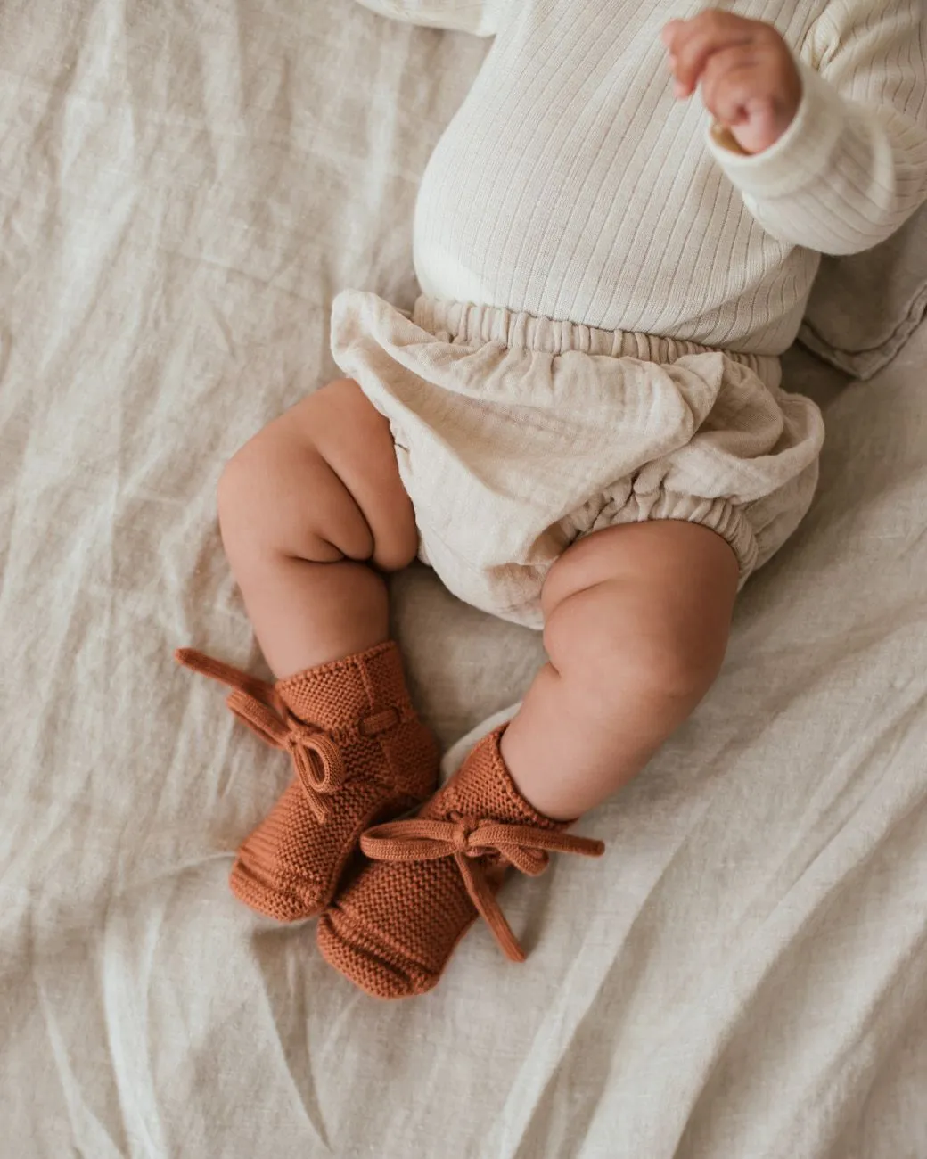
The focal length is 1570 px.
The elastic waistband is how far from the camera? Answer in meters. 0.635 m
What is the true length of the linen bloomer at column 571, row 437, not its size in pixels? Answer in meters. 0.196 m
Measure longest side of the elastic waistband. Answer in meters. 0.150 m
